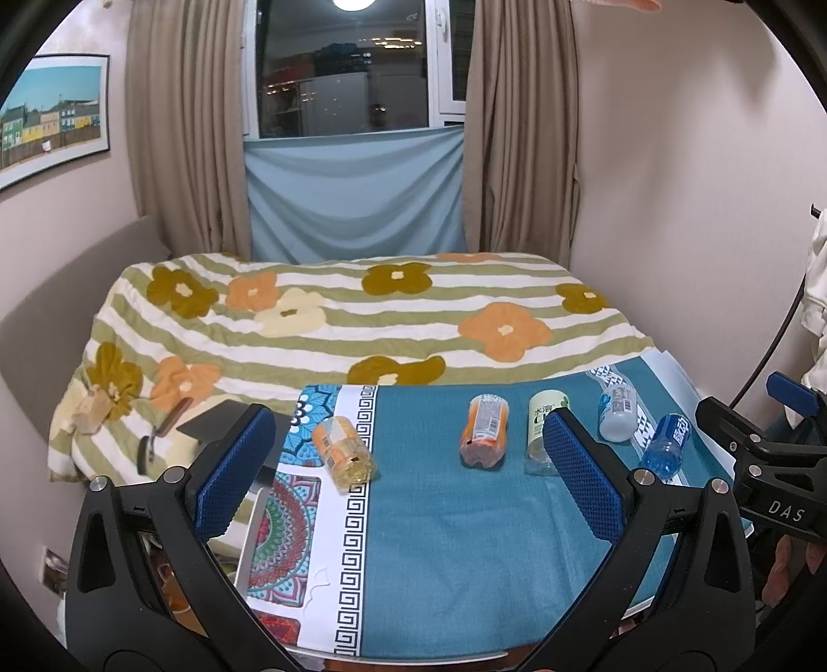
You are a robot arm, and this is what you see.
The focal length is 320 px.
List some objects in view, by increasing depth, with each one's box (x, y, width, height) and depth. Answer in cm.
1. light blue cloth: [361, 358, 369, 302]; 27.2 cm
2. orange plastic bottle: [312, 416, 64, 77]; 33.9 cm
3. orange plastic bottle: [460, 394, 49, 75]; 35.6 cm
4. white plastic bottle: [598, 384, 39, 59]; 37.4 cm
5. floral striped bedspread: [48, 253, 604, 231]; 93.1 cm
6. beige curtain: [463, 0, 115, 266]; 141.5 cm
7. light blue cloth: [245, 127, 221, 137]; 144.9 cm

